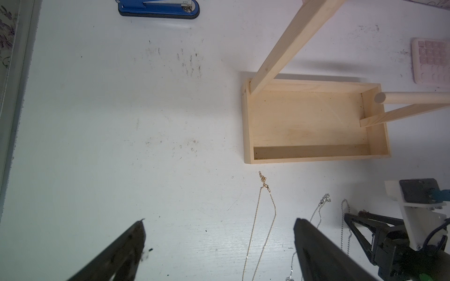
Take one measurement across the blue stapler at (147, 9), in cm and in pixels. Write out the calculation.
Actual size ≈ 15.6 cm
Opposite edges: (118, 9), (199, 9)
Apparent size = 199 − 118 = 81 px
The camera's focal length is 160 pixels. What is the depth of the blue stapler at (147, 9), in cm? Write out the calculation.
Distance = focal length × actual size / apparent size = 160 × 15.6 / 81 = 30.8 cm
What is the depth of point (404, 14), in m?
0.428
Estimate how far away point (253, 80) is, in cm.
27.3
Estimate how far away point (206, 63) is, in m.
0.325
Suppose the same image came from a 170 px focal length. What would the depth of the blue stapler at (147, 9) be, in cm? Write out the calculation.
Distance = focal length × actual size / apparent size = 170 × 15.6 / 81 = 32.7 cm
